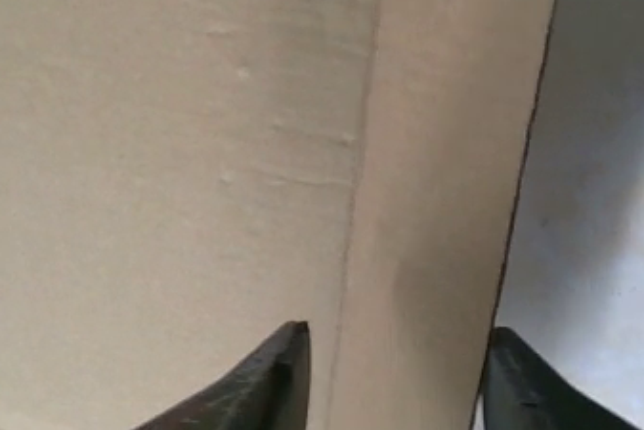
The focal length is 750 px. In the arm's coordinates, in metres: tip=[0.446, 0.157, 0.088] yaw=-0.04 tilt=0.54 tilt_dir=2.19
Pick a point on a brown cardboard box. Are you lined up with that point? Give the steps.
Brown cardboard box: at (171, 50)
Spot straight below the gripper: (420, 291)
Error right in the picture ≈ -0.071 m
Error up in the picture ≈ 0.044 m
Picture right, in the arm's axes = (cos(yaw), sin(yaw)) = (cos(-0.04), sin(-0.04)) = (0.999, -0.040)
Picture up, in the arm's axes = (-sin(yaw), cos(yaw)) = (0.040, 0.999)
Move = error right × picture right + error up × picture up = -0.071 × (0.999, -0.040) + 0.044 × (0.040, 0.999) = (-0.069, 0.047) m
Target = tip + move = (0.446, 0.157) + (-0.069, 0.047) = (0.377, 0.204) m
Length of the move = √((-0.069)² + 0.047²) = 0.083 m
Lined up (within 0.02 m)? 0.083 ≥ 0.02, so no
